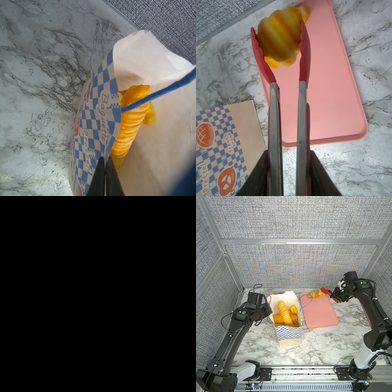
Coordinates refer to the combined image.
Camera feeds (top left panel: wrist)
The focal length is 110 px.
> Looking at the image, how far left or right of the fingertips is the ridged baguette seen at (129, 127)? Use a full sentence.
The off-center distance of the ridged baguette seen at (129, 127) from the gripper centerline is 0.044 metres right.
> Along the gripper's forward direction, how far do the fingertips have left to the ridged baguette seen at (129, 127)? Use a full sentence.
The forward distance from the fingertips along the approach axis to the ridged baguette seen at (129, 127) is 0.078 metres.
